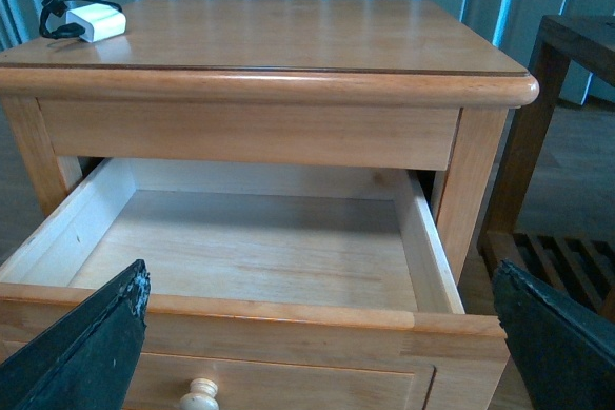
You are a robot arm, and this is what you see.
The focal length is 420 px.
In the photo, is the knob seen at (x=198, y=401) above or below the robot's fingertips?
Below.
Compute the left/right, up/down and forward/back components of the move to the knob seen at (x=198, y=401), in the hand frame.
58 millimetres to the left, 184 millimetres down, 80 millimetres forward.
